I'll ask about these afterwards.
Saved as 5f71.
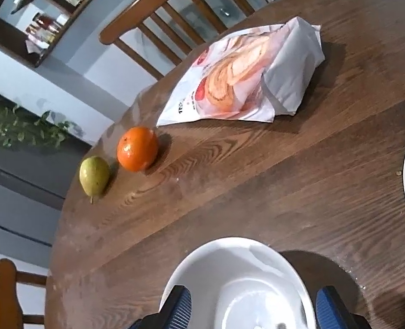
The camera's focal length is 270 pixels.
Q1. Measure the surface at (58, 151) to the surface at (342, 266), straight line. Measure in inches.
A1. About 56.2in.

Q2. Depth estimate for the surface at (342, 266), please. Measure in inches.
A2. About 5.6in.

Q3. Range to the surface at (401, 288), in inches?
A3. About 4.4in.

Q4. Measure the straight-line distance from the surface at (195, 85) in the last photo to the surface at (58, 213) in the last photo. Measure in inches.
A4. About 44.9in.

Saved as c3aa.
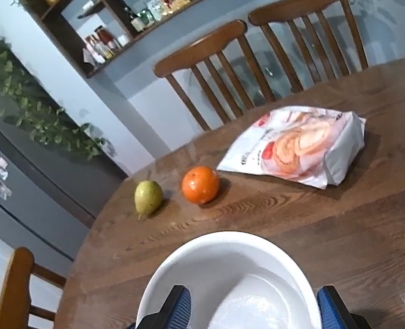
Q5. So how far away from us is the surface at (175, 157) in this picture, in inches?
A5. About 24.3in.

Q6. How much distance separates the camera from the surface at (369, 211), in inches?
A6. About 9.7in.

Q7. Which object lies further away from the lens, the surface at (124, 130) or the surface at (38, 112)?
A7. The surface at (124, 130).

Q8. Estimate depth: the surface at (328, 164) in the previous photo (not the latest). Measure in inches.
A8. About 7.4in.

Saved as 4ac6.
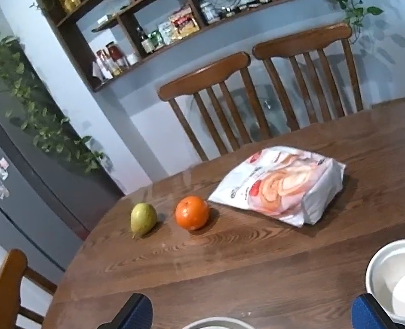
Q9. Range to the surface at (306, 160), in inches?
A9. About 15.5in.

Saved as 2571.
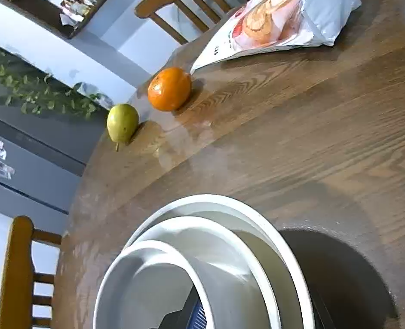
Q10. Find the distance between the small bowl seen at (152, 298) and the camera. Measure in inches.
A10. About 5.1in.

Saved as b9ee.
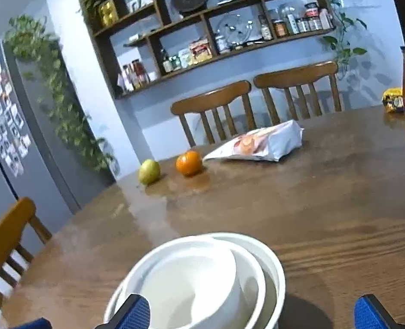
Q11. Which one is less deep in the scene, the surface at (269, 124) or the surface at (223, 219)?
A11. The surface at (223, 219).

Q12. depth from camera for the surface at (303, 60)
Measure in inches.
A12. About 53.2in.

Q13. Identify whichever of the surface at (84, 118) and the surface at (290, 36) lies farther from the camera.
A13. The surface at (84, 118).

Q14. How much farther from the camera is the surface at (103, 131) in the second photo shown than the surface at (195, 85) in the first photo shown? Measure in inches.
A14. 42.1in.

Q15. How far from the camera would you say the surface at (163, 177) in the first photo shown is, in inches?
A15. About 12.9in.

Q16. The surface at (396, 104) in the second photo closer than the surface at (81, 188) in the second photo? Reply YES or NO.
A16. YES.

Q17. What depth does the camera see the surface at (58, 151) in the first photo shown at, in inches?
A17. About 50.1in.

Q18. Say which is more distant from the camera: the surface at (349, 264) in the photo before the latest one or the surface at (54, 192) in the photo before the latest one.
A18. The surface at (54, 192) in the photo before the latest one.

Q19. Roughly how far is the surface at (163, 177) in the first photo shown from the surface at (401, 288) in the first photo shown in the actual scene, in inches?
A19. About 11.0in.

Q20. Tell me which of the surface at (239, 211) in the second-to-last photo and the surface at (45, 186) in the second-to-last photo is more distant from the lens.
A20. The surface at (45, 186) in the second-to-last photo.

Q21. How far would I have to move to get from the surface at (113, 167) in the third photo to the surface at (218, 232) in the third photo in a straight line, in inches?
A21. About 48.1in.

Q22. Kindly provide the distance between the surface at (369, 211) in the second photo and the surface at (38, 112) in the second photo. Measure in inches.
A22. About 55.7in.

